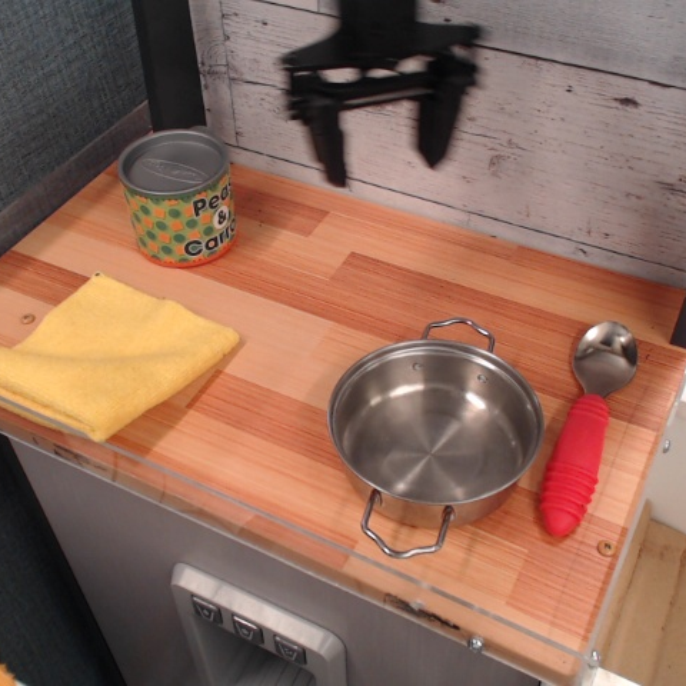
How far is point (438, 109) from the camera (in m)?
0.434
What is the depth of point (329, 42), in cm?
41.7
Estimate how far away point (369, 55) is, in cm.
40.3
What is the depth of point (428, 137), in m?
0.456
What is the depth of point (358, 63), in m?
0.405
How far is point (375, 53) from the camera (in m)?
0.403
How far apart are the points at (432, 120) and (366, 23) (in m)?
0.070
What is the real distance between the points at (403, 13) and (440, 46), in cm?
2.9
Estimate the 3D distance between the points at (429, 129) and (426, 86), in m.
0.025
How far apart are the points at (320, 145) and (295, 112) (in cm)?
2.0
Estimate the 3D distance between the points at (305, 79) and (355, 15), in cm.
3.8
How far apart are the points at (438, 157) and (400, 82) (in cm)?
4.7
